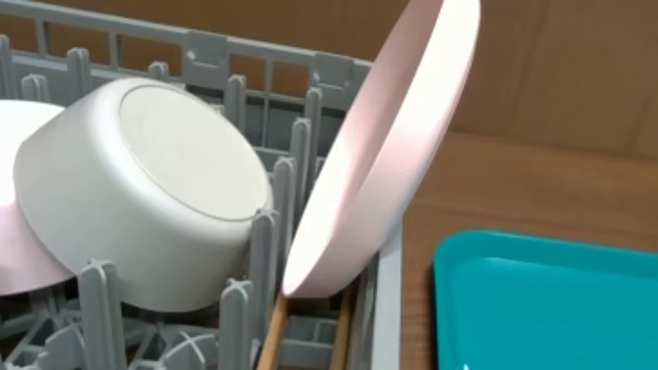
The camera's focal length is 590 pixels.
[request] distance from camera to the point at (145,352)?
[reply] About 29.8 cm.
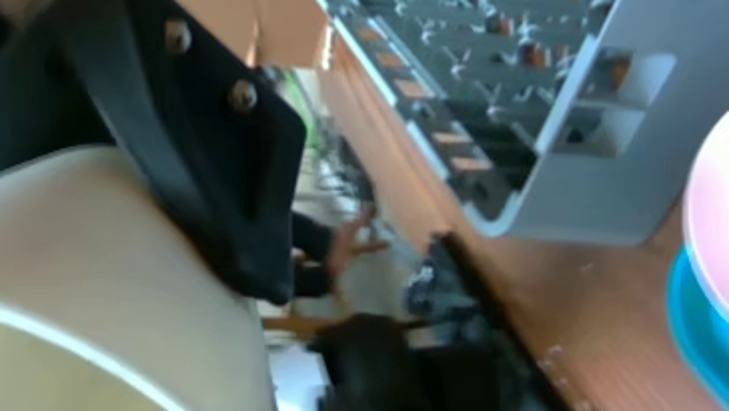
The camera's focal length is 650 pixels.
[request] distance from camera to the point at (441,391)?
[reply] About 48.3 cm.
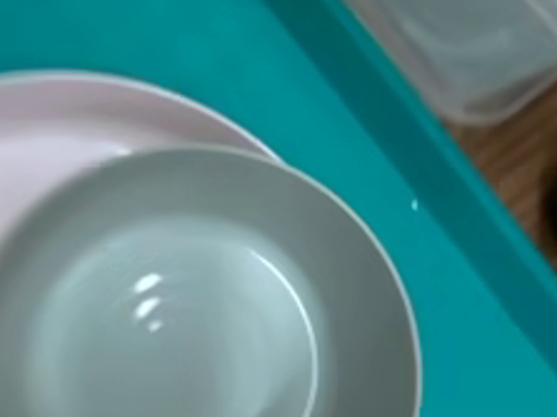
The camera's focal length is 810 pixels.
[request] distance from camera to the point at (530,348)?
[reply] About 27.5 cm.
